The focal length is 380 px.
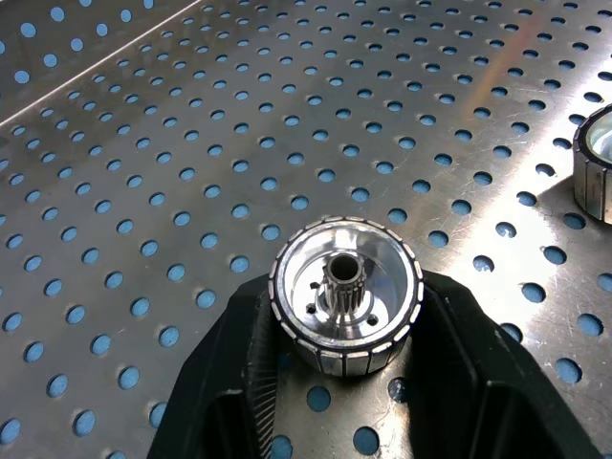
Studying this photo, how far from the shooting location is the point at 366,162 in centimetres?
14.9

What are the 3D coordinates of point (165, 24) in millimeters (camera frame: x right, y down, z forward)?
(-85, -129, 229)

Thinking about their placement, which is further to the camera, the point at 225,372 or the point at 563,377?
the point at 563,377

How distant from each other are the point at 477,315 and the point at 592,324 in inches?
2.14

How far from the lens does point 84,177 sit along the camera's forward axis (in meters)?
0.165

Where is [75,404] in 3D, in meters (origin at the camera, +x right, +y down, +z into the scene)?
(-0.069, 0.052, 0.111)

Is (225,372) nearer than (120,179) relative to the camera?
Yes

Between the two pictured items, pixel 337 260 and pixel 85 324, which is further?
pixel 85 324

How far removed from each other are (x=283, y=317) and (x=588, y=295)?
91 mm

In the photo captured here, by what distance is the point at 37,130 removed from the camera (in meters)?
0.188

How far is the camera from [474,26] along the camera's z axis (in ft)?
0.621

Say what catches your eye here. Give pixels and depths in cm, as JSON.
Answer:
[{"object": "metal roller", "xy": [346, 292], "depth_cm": 8.8}]

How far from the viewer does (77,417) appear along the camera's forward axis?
109mm

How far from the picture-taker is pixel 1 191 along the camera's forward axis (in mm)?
167

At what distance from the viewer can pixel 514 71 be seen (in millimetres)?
171

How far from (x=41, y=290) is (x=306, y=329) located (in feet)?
0.351

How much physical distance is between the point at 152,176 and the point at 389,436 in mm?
132

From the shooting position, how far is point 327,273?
9.0cm
